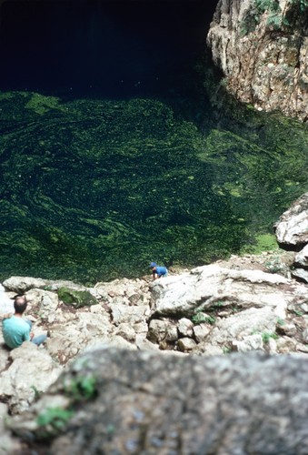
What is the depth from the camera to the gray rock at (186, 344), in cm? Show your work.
Opposite edges: (176, 344), (196, 344)
True span across the view: about 33.1 cm
Span in the image = 196 - 176 = 20 px
Focal length: about 470 px
Distance = focal length * true span / span in the image = 470 * 33.1 / 20 = 777.9 cm
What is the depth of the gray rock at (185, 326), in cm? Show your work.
Opposite edges: (184, 317), (184, 336)
True span across the view: about 33.8 cm
Span in the image = 336 - 317 = 19 px
Distance = focal length * true span / span in the image = 470 * 33.8 / 19 = 836.1 cm
